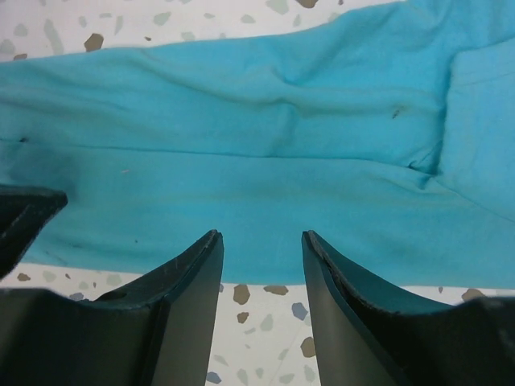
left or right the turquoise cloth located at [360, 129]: Right.
